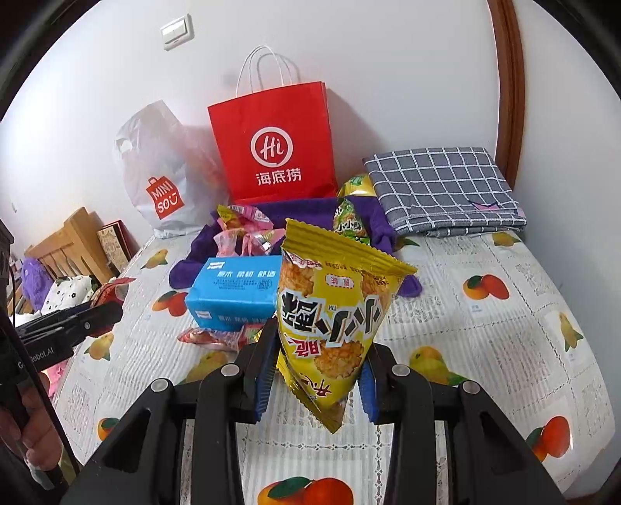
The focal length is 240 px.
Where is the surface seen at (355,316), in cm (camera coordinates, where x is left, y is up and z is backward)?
(-1.4, -1.7, -7.9)

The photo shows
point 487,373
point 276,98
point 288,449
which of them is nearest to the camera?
point 288,449

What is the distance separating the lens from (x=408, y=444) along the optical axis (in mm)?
43

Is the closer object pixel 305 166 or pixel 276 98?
pixel 276 98

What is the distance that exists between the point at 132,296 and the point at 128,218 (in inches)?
19.72

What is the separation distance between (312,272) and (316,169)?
0.412 m

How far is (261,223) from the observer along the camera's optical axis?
1.380 ft

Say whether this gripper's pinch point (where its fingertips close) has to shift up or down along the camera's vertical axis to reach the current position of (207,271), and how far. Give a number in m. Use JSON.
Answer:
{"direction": "up", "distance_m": 0.027}

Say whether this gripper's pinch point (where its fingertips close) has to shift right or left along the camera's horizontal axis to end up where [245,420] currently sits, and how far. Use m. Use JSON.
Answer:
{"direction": "left", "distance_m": 0.024}

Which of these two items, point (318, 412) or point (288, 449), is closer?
point (318, 412)

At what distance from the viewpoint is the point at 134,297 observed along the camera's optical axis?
0.362 meters

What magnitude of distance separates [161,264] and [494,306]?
1.963 ft

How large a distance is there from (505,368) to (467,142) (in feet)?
1.744

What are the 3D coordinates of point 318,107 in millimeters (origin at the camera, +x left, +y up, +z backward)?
(-5, 282, -364)

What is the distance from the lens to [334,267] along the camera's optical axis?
7.8 centimetres

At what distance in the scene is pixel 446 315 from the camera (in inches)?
10.27

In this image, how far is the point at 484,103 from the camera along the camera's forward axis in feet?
1.245

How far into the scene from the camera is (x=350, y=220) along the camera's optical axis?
383mm

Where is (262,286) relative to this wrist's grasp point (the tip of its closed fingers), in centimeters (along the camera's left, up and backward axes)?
(6.0, 1.2, -13.1)

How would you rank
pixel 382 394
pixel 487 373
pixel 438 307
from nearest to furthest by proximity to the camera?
pixel 382 394
pixel 487 373
pixel 438 307

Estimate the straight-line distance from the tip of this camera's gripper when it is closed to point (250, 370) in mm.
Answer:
58

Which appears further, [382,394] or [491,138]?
[491,138]

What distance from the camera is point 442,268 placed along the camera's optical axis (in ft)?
1.067

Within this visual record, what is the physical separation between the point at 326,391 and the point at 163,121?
53.5cm

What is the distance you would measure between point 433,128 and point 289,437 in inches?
24.91

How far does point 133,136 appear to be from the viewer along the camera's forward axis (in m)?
0.320

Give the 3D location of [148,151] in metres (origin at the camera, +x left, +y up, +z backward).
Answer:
(0.340, 0.229, -0.357)
